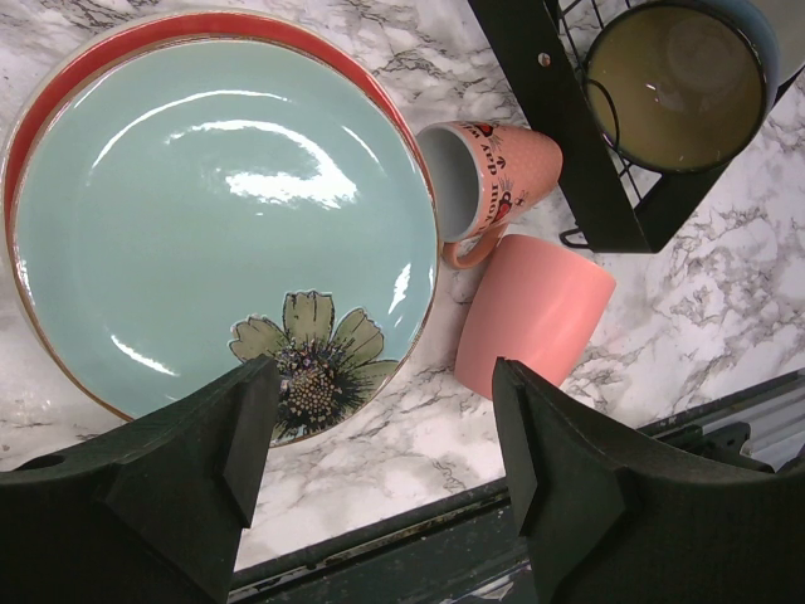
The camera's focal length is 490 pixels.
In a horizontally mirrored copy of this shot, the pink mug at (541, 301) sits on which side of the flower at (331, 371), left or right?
Left.
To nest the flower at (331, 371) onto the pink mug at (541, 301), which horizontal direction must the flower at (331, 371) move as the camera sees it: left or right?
Right.
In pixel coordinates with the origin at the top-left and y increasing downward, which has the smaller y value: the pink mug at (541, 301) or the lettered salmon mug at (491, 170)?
The lettered salmon mug.
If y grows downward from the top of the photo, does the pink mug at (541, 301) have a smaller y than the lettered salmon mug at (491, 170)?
No.
